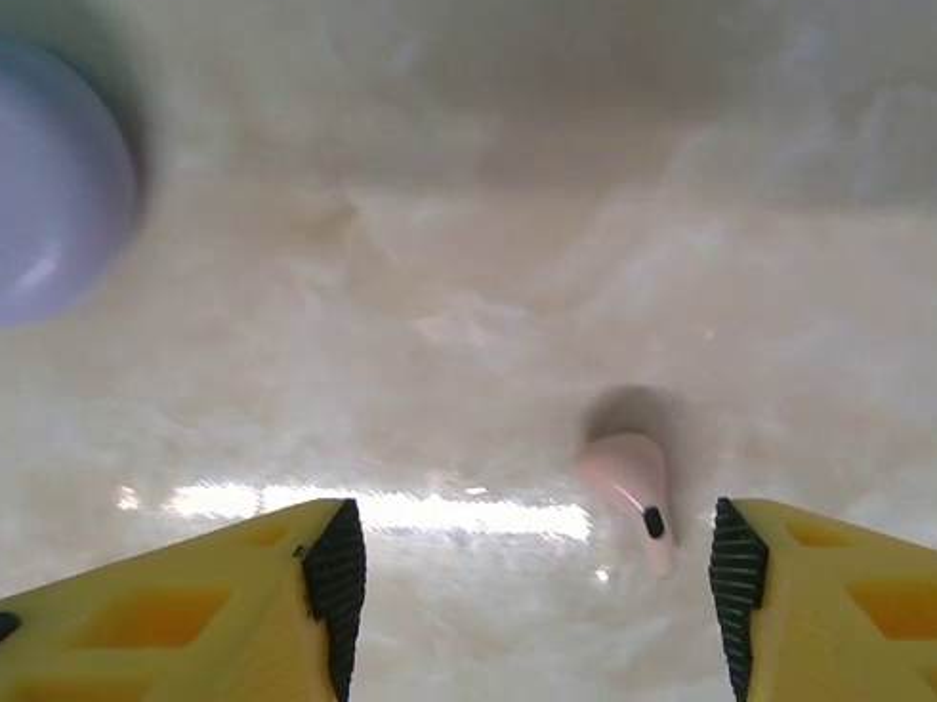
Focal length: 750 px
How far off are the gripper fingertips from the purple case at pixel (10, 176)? 0.096 m.
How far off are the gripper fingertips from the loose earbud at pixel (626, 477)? 0.043 m.
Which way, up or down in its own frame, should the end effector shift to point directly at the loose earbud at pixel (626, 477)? Down.
